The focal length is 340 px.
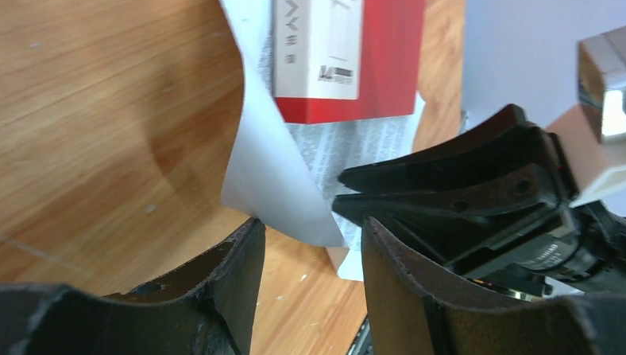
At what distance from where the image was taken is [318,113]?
0.566 feet

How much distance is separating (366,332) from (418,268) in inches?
11.93

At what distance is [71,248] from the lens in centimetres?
10.7

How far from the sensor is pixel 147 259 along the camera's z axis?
12.9 cm

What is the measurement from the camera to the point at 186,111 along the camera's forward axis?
13.4cm

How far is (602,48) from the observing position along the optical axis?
145 millimetres

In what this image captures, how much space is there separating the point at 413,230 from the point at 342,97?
0.305ft

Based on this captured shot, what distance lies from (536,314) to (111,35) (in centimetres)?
12.7

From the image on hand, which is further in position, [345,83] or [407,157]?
[407,157]

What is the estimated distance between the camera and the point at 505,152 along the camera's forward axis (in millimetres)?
204

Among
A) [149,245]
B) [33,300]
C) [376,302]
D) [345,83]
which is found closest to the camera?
[33,300]

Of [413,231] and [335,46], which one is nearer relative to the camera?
[335,46]

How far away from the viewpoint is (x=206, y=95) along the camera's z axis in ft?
0.463

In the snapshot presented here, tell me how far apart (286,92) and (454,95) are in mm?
454

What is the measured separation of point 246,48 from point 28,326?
0.138 metres

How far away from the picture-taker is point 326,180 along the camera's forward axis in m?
0.235

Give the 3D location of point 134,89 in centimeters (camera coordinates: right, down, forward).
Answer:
(-6.0, -3.0, 11.6)

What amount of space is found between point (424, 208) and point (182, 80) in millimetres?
143

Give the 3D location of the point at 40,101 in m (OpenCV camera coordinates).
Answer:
(-0.075, -0.021, 0.094)

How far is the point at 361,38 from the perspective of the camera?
0.203 meters

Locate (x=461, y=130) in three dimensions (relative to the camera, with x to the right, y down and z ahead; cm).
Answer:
(27.6, -8.8, 63.5)

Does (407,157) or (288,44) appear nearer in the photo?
(288,44)

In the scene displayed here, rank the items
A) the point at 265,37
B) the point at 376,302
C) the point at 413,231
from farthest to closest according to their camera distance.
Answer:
1. the point at 413,231
2. the point at 265,37
3. the point at 376,302
